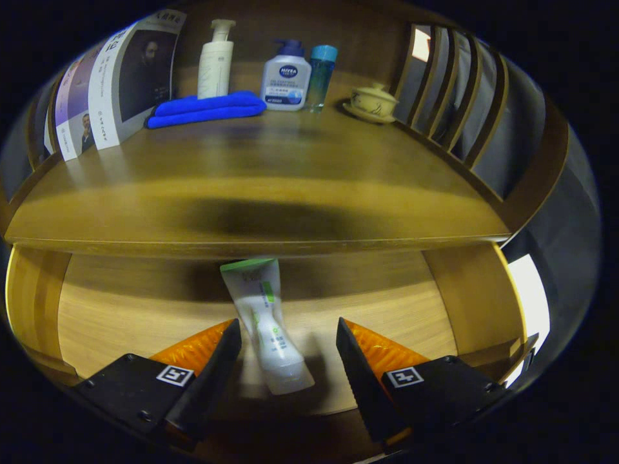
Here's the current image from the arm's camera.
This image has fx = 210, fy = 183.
At what distance from the camera does the tube @ [264, 322] appear (inches)?
5.7 inches
The drawer @ [148, 309] closer than 10 inches to the lens?
Yes
Is the countertop @ [264, 193] set back farther from the camera than the point at [182, 108]?
No
